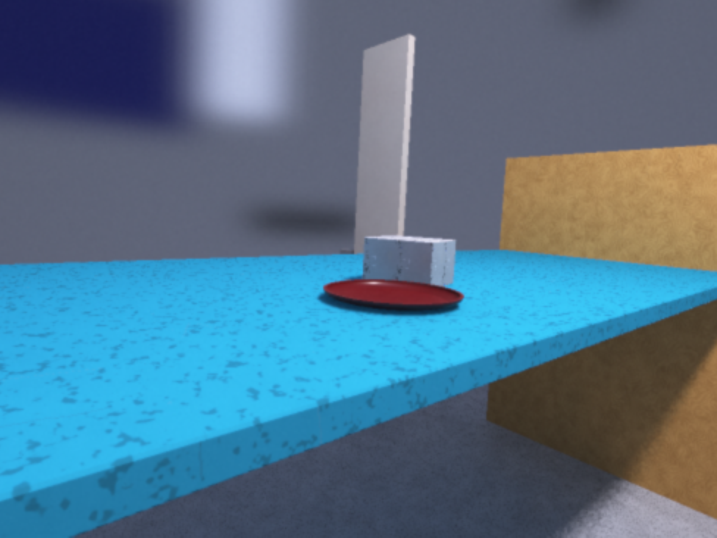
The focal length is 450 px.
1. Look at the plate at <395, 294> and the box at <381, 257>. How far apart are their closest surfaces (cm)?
Roughly 2.0 cm
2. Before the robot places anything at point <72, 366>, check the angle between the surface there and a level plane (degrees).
Roughly 0 degrees
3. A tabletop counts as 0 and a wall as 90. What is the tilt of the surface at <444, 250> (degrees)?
Roughly 90 degrees
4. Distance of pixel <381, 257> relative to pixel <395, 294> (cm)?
Roughly 12.1 cm
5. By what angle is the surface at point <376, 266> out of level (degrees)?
Roughly 90 degrees
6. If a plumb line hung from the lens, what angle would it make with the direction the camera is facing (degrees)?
Roughly 83 degrees
